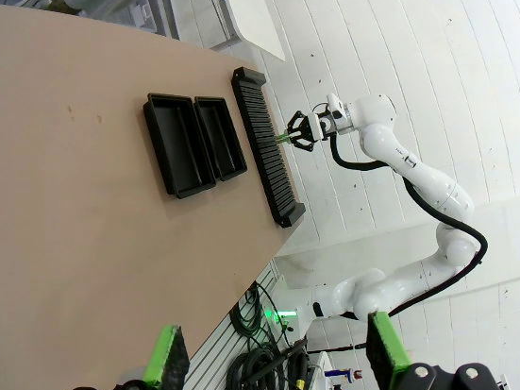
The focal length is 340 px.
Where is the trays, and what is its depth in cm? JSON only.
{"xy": [192, 141], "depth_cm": 65.1}
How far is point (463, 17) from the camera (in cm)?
164.7
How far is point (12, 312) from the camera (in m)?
0.262
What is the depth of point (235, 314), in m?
0.925
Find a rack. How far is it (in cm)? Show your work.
Location: (265, 144)
Edge pixels: (243, 67), (292, 226)
Size in pixels = √((292 - 243)² + (226 - 67)²) = 166 px
Real size ≈ 48.0 cm
Distance = focal length × real size / size in pixels = 340 × 48.0 / 166 = 98.3 cm
